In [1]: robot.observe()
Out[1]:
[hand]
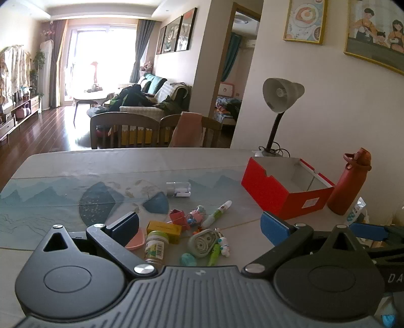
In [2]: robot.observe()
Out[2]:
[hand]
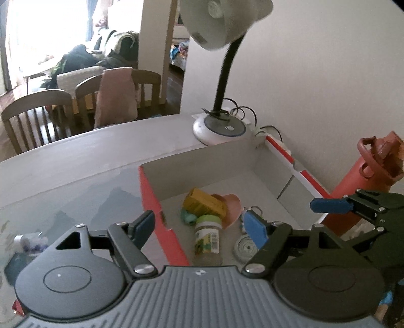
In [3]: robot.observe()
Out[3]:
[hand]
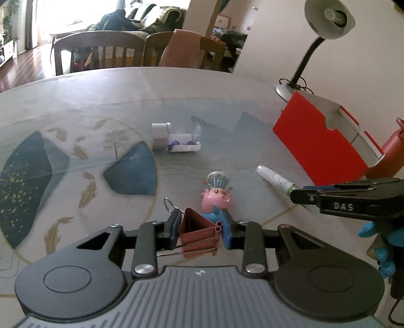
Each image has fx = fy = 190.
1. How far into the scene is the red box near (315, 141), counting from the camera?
0.29 m
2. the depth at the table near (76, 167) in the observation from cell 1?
0.52 m
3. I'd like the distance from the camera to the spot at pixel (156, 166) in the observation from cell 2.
0.28 m
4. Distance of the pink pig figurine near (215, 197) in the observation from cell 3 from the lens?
0.19 m
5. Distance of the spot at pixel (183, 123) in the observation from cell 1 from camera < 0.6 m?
no
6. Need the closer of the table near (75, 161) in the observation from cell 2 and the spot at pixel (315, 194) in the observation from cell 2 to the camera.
the spot at pixel (315, 194) in the observation from cell 2
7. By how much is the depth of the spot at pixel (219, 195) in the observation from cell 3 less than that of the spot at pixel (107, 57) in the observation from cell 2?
1.16 m
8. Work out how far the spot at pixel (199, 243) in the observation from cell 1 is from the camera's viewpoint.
0.35 m
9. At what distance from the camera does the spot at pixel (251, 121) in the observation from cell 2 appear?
0.67 m
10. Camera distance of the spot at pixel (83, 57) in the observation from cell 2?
1.43 m
